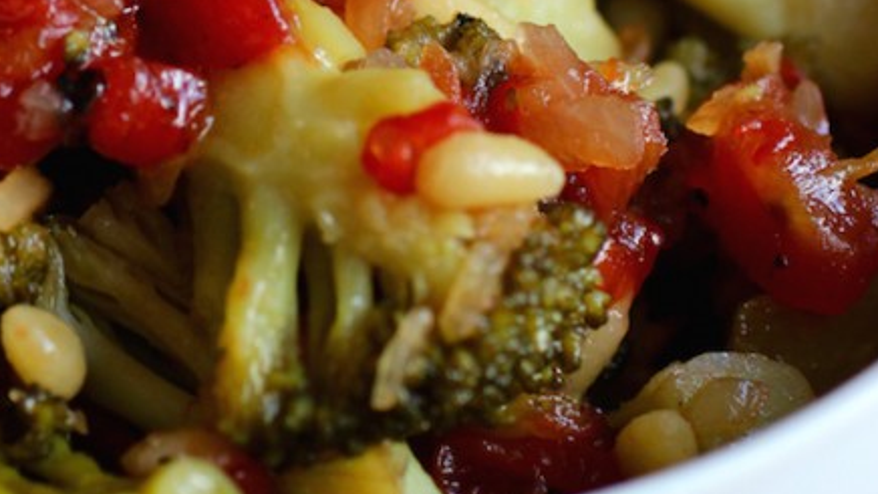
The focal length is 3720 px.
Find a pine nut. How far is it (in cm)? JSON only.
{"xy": [486, 172], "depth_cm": 30.3}
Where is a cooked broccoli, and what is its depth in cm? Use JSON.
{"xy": [329, 275], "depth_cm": 31.2}
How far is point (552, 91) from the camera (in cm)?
33.0
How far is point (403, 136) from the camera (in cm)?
30.9
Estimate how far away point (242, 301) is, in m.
0.307
